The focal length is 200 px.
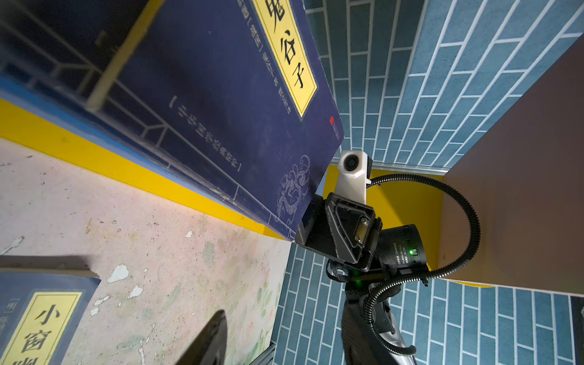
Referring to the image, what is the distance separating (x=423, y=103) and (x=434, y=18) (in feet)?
0.655

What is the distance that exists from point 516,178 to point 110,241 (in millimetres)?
448

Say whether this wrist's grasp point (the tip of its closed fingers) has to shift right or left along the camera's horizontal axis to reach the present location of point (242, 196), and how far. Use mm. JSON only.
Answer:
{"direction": "left", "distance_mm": 27}

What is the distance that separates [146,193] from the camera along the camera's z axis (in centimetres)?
24.9

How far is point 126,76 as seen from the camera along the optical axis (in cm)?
7.1

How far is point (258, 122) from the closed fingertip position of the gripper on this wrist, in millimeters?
106

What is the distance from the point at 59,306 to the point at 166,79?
219mm

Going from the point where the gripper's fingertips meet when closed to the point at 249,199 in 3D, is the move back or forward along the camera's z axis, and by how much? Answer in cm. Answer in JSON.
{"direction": "forward", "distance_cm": 4.7}

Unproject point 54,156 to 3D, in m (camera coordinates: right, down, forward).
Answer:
(-0.188, -0.034, 0.169)

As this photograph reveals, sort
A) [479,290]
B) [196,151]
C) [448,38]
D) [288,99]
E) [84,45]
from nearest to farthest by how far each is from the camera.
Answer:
[84,45]
[196,151]
[288,99]
[448,38]
[479,290]

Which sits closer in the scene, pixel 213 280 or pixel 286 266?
pixel 213 280

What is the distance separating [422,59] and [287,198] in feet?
1.477

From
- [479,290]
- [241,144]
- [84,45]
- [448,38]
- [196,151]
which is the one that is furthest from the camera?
[479,290]

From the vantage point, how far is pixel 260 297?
606 mm

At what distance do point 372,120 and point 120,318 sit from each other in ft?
2.258

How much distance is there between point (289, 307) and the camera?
822 millimetres

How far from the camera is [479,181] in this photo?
29.8 centimetres

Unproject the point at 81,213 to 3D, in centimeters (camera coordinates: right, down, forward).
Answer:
(-19.2, 1.2, 19.5)

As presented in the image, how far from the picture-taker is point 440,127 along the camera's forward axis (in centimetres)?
57.3

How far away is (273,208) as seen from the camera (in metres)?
0.169

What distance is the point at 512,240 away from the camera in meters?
0.218

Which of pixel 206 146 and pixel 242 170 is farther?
pixel 242 170

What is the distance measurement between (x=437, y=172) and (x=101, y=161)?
955 mm

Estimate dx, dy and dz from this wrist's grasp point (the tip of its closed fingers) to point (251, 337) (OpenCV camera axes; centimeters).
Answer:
(-9.2, 31.6, 49.3)

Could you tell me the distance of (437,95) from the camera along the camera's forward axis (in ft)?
1.588

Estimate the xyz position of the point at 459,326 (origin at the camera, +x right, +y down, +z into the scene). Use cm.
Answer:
(54.9, 37.0, 63.9)

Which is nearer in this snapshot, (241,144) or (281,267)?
(241,144)
